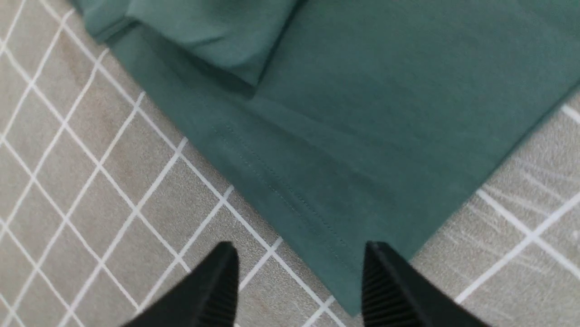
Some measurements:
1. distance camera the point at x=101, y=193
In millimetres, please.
256 millimetres, roughly.
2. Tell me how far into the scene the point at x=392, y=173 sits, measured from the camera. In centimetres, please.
Roughly 19.0 centimetres.
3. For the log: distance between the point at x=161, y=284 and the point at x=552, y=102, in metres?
Looks like 0.221 metres.
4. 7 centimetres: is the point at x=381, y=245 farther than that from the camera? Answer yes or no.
Yes.
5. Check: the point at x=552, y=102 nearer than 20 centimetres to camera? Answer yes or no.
Yes.
